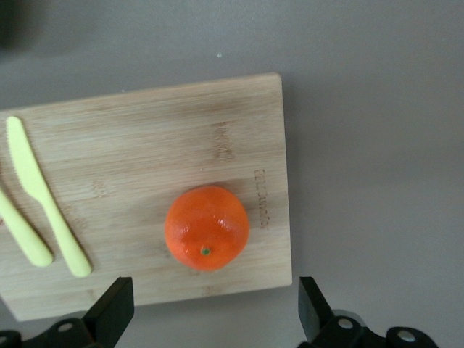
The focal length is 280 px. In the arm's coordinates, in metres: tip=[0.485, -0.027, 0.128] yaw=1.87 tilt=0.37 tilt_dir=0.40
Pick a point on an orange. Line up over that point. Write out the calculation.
Orange: pixel (206, 225)
Spot straight below the gripper: (217, 213)
Error right in the image ≈ -0.009 m
Error up in the image ≈ -0.007 m
Image right, in the arm's axes = (cos(yaw), sin(yaw)) = (cos(1.87), sin(1.87)) = (-0.295, 0.956)
Image up, in the arm's axes = (-sin(yaw), cos(yaw)) = (-0.956, -0.295)
Move = error right · image right + error up · image up = -0.009 · (-0.295, 0.956) + (-0.007) · (-0.956, -0.295) = (0.009, -0.007) m
Goal = tip + move = (0.485, -0.027) + (0.009, -0.007) = (0.494, -0.034) m
Distance to move = √(0.009² + (-0.007)²) = 0.011 m
Already lined up (within 0.02 m)? 0.011 < 0.02, so yes
